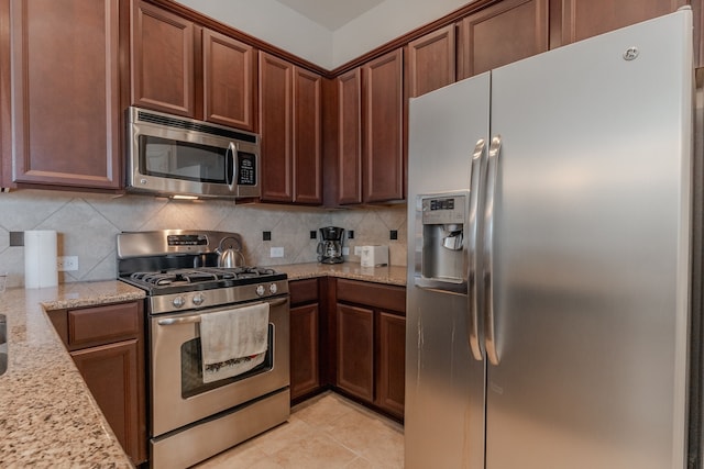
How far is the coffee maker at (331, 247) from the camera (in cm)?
301.0
